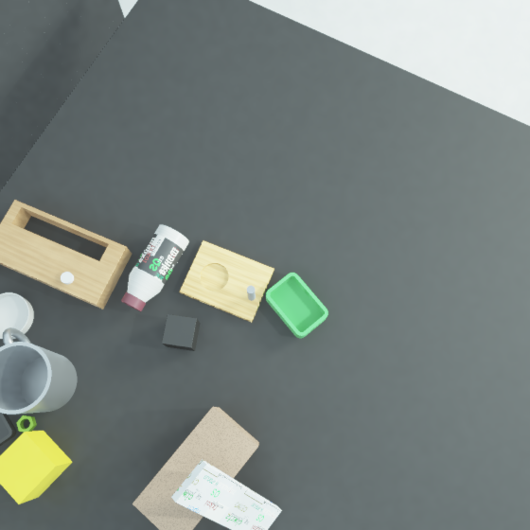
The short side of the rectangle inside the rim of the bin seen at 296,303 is 43mm.
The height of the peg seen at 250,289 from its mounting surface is 46mm.
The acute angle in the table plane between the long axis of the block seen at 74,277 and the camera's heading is 67 degrees.
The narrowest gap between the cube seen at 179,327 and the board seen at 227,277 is 27mm.
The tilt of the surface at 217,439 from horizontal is 0 degrees.
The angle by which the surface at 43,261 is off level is 0 degrees.
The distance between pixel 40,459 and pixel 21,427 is 75mm.
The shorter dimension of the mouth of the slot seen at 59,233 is 27mm.
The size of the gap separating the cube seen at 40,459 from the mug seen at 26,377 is 21mm.
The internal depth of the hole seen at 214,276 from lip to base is 5mm.
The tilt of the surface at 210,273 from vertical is 90 degrees.
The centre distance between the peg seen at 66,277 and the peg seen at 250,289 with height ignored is 244mm.
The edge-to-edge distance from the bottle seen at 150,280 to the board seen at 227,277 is 17mm.
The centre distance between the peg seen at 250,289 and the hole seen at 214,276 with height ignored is 59mm.
